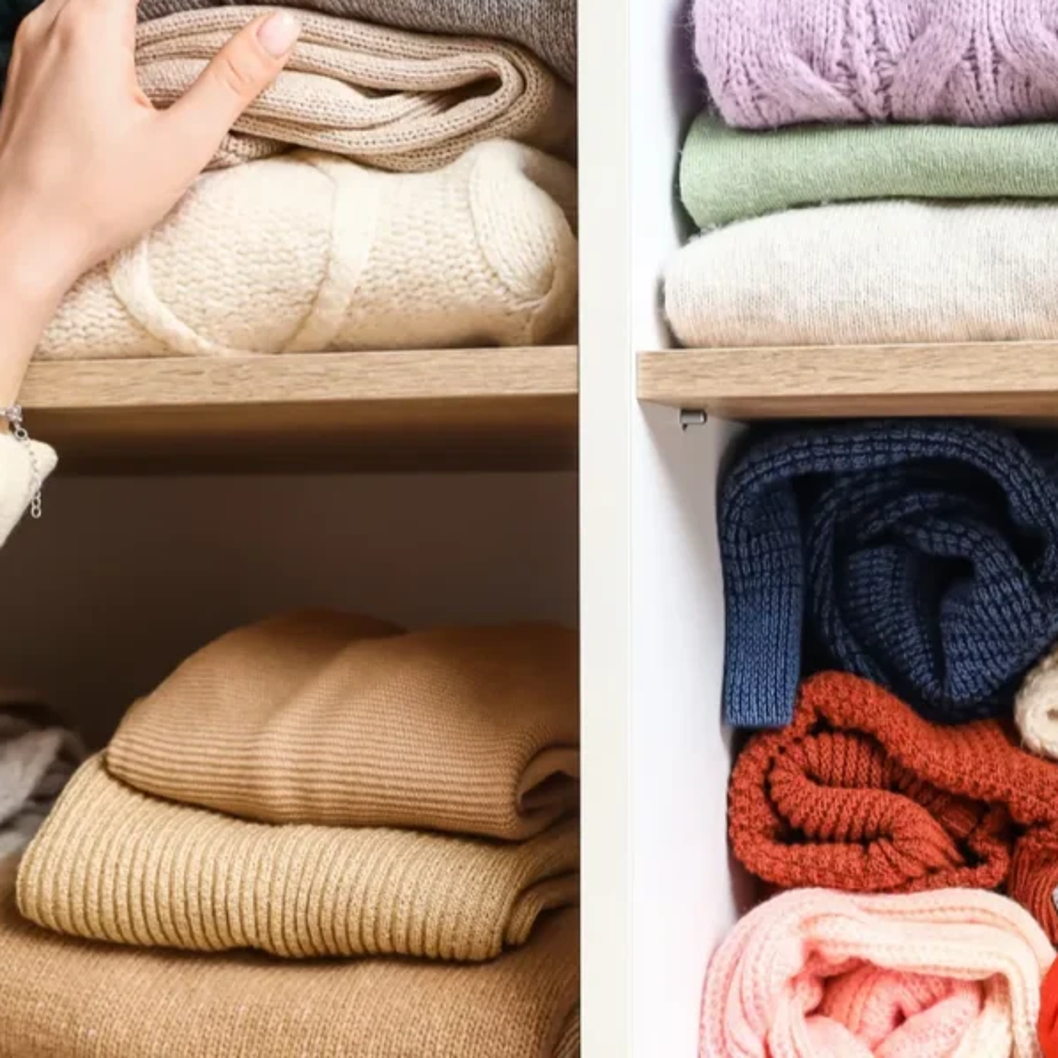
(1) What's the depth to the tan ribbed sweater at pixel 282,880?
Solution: Depth: 106.6 centimeters.
